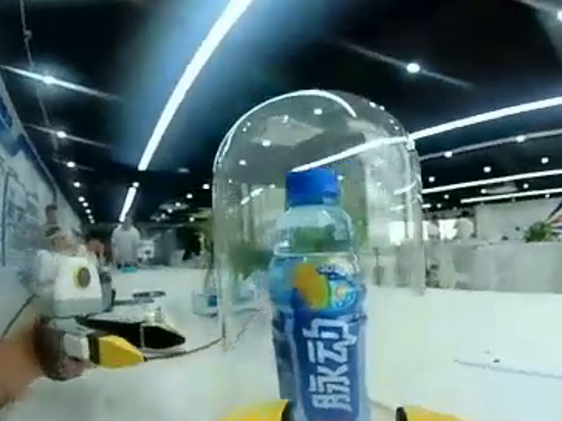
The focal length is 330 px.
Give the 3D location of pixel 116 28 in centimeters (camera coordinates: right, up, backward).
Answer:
(-156.8, 166.1, -238.8)

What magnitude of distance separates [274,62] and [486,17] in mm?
2032

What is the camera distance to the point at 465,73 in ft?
9.19

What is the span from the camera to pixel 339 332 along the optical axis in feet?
0.65

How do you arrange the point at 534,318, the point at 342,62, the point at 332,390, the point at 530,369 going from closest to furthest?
the point at 332,390 < the point at 530,369 < the point at 534,318 < the point at 342,62

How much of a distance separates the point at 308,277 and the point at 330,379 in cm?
7.2

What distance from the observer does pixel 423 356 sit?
1.370ft

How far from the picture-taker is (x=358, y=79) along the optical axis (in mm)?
3258

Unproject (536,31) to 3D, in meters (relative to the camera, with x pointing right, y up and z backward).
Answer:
(2.106, 1.716, -1.934)

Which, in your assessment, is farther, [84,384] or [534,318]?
[534,318]

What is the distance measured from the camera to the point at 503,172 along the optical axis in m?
4.35

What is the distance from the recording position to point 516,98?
2.92 meters

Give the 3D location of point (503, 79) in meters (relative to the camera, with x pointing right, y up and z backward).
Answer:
(2.246, 1.489, -2.698)

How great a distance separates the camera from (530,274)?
0.87 meters

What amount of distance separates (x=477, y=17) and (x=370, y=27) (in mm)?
937

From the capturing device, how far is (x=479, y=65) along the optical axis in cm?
263.6

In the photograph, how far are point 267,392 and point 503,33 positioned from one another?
3.20 meters

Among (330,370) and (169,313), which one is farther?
(169,313)

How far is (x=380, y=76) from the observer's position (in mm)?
3163

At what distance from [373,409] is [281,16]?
2.89 m

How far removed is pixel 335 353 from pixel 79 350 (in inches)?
9.51

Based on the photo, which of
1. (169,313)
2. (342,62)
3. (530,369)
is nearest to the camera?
(530,369)

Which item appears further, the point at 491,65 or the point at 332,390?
the point at 491,65
